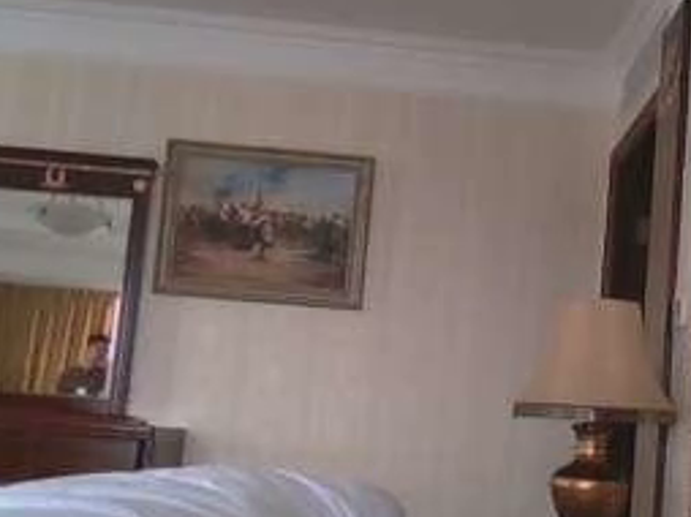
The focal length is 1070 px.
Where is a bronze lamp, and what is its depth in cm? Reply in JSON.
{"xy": [597, 379], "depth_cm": 268.1}
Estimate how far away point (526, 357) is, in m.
4.016
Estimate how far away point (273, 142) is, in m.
4.040
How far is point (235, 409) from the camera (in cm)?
392.1
